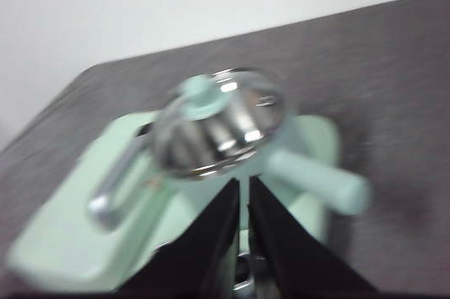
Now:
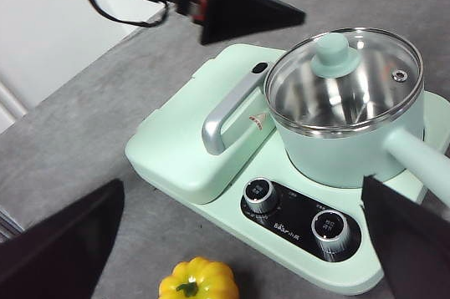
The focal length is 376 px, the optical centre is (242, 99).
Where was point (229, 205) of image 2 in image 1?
hidden
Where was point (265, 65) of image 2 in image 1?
[148, 126]
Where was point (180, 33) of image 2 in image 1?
[71, 123]
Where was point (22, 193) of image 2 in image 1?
out of view
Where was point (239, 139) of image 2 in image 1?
[137, 208]
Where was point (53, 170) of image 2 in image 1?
out of view
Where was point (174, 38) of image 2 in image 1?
[65, 129]
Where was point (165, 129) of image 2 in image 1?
[54, 222]
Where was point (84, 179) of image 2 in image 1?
out of view
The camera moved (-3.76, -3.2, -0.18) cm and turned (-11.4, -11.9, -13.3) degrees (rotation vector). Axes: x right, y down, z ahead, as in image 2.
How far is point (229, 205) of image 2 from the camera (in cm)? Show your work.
Match in image 1: hidden, so can't triangulate
Depth by eye ≈ 42.0 cm
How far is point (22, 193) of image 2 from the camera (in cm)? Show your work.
Match in image 1: out of view, so can't triangulate
Depth by eye ≈ 64.2 cm
